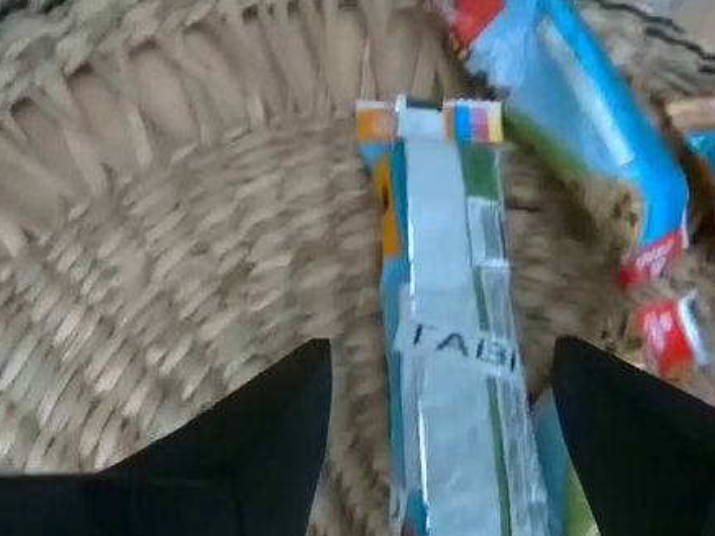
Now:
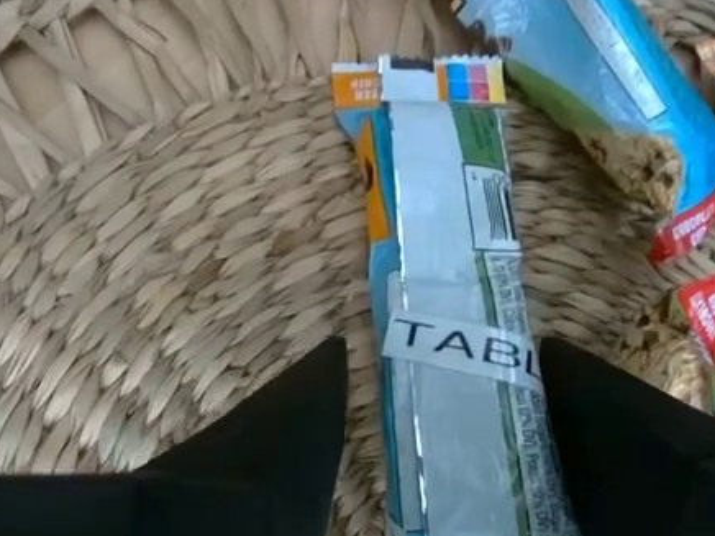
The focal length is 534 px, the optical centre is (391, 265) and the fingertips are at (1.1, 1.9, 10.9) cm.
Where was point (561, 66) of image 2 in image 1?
[550, 116]
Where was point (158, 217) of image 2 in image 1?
[198, 224]
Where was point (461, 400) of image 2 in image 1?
[456, 390]
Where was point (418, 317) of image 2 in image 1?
[423, 320]
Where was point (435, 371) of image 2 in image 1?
[436, 366]
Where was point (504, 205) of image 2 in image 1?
[498, 231]
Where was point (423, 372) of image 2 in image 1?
[426, 366]
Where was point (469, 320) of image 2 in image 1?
[465, 324]
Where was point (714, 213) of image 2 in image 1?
[672, 248]
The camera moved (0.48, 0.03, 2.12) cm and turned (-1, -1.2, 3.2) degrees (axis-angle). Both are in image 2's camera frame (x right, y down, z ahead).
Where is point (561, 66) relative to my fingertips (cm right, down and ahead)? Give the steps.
Same point in image 1: (550, 116)
Lens distortion: small
Corrected for the turn = (550, 116) rotated by (1, 1.2, -3.2) degrees = (554, 96)
Disparity in y = 96 - 66 = 30 px
Pixels from centre = 96 - 265 = -169 px
Depth = (focal length * move down - pixels from centre * move ahead) / disparity = (534 * 0.03 - (-169) * 2.12) / 30 = (16.02 - (-358.28)) / 30 = 374.3 / 30 = 12.5 cm
Right of the camera = (x - centre x) * depth / focal length = (561 - 391) * 12.5 / 534 = 4.0 cm
Down from the camera = (y - centre y) * depth / focal length = (66 - 265) * 12.5 / 534 = -4.7 cm
From the fingertips = (right, down, depth) - fingertips = (4.0, -4.7, 12.5) - (1.1, 1.9, 10.9) = (2.9, -6.6, 1.6) cm
Between the fingers? no
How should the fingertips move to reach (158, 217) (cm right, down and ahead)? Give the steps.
Same point in image 1: (198, 224)
Lens distortion: small
Corrected for the turn = (198, 224) rotated by (1, 1.2, -3.2) degrees = (208, 225)
Disparity in x = 208 - 158 = 50 px
Pixels from centre = 208 - 391 = -183 px
Depth = (focal length * move right - pixels from centre * move ahead) / disparity = (534 * 0.48 - (-183) * 2.12) / 50 = (256.32 - (-387.96)) / 50 = 644.28 / 50 = 12.9 cm
Right of the camera = (x - centre x) * depth / focal length = (158 - 391) * 12.9 / 534 = -5.6 cm
Down from the camera = (y - centre y) * depth / focal length = (217 - 265) * 12.9 / 534 = -1.2 cm
From the fingertips = (right, down, depth) - fingertips = (-5.6, -1.2, 12.9) - (1.1, 1.9, 10.9) = (-6.7, -3.1, 2.0) cm
Between the fingers? no
